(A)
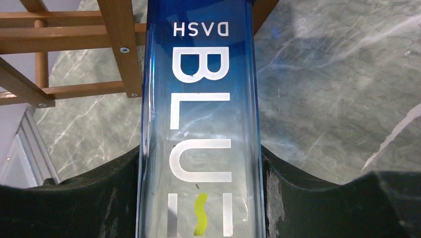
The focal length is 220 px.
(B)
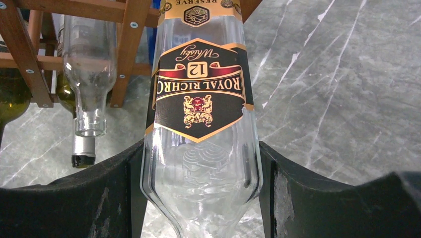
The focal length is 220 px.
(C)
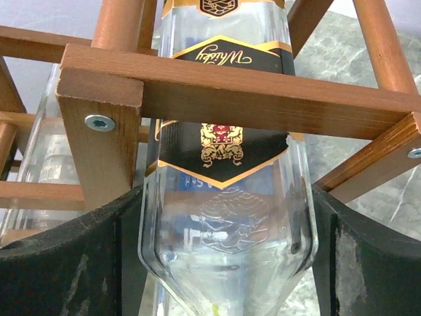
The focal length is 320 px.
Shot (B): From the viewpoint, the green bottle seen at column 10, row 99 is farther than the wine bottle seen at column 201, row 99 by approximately 6.1 inches.
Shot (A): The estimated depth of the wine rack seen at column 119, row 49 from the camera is 7.0 inches.
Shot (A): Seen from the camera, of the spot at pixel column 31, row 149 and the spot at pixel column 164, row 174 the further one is the spot at pixel column 31, row 149.
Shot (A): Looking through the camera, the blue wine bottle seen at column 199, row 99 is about 4.2 inches away.
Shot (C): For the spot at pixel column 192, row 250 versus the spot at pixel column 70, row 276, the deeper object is the spot at pixel column 192, row 250.
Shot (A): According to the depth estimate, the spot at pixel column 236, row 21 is 4.5 inches from the camera.
